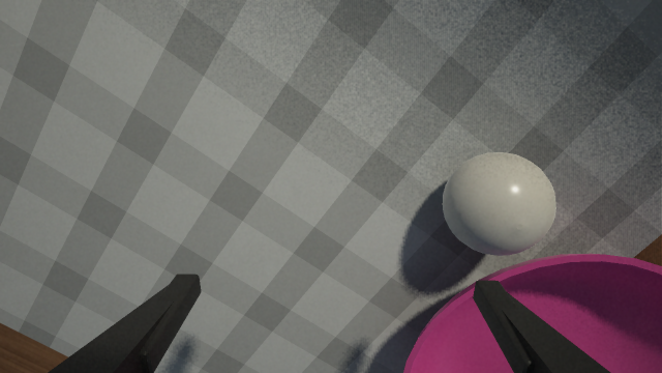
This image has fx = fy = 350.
Question: Need depth of the bowl @ x=566, y=300 from the camera.
A: 95 mm
B: 172 mm
Answer: B: 172 mm

Question: Assess if point x=355, y=32 is at a larger distance from the camera than point x=23, y=261.
A: No
B: Yes
Answer: A: No

Question: Could you estimate how far the ball @ x=499, y=203 is from the camera?
A: 35 mm
B: 64 mm
C: 19 mm
D: 120 mm
Answer: D: 120 mm

Question: Is point x=350, y=292 more than 400 mm from where the picture was taken?
A: Yes
B: No
Answer: B: No

Question: Which one is closer up, point x=180, y=372 or point x=394, y=111?
A: point x=180, y=372
B: point x=394, y=111
Answer: B: point x=394, y=111

Question: Based on this photo, what's the distance between the ball @ x=499, y=203 and the bowl @ x=566, y=300?
A: 92 mm
B: 191 mm
C: 44 mm
Answer: A: 92 mm

Question: Where along the depth axis is point x=377, y=197, counting from the camera?
A: 95 mm
B: 160 mm
C: 56 mm
Answer: B: 160 mm

Question: Estimate how far from the lens point x=400, y=192 is.
A: 278 mm
B: 485 mm
C: 91 mm
D: 159 mm
Answer: D: 159 mm

